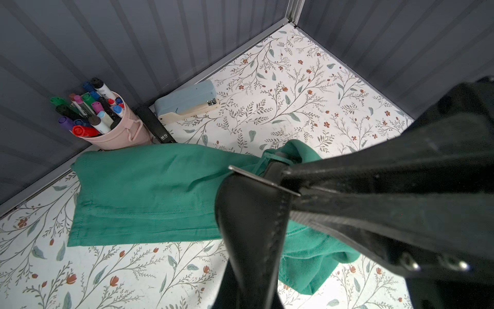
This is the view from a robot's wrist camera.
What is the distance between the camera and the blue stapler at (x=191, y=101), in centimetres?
40.3 centimetres
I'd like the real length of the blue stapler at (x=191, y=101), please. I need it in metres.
0.143 metres
